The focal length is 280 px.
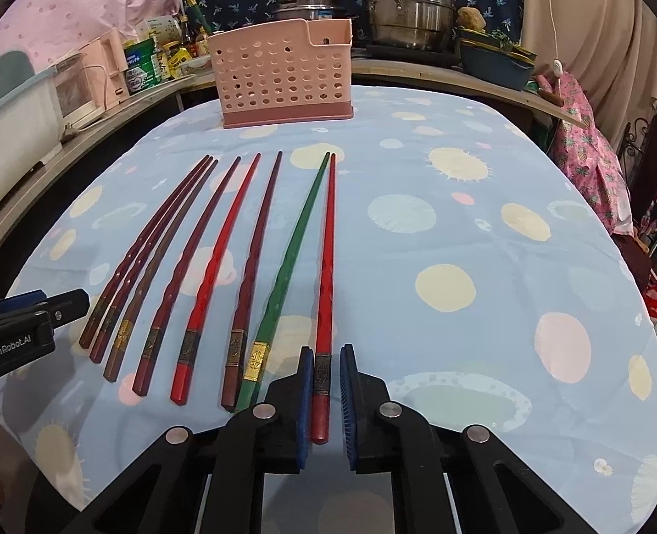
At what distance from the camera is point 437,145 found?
276 millimetres

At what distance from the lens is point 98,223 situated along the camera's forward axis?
23.0 centimetres

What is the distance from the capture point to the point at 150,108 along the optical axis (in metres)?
0.47

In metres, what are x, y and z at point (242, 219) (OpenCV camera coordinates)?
(-0.063, -0.035, 0.202)

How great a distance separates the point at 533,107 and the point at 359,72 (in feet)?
1.44

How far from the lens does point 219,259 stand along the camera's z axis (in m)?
0.17

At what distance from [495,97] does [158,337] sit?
31.31 inches

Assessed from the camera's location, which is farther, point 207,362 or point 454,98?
point 454,98

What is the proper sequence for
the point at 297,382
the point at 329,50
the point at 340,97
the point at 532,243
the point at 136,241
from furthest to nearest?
the point at 340,97 → the point at 329,50 → the point at 136,241 → the point at 532,243 → the point at 297,382

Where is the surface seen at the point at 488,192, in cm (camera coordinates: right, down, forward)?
(13.9, -6.7, 21.4)

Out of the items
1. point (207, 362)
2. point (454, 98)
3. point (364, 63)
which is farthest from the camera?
point (364, 63)

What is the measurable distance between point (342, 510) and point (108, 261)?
0.24 metres

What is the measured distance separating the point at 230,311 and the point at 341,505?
112mm

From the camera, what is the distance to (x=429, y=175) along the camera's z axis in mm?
232

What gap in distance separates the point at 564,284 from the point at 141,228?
0.33 m

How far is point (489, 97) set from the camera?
21.03 inches

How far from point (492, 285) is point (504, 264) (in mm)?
22

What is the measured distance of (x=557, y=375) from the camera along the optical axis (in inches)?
4.19

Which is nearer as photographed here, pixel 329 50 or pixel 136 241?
pixel 136 241

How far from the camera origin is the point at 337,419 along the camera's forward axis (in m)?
0.11

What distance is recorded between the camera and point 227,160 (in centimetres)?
27.4

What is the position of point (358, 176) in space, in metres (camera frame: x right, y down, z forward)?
(0.025, -0.077, 0.232)
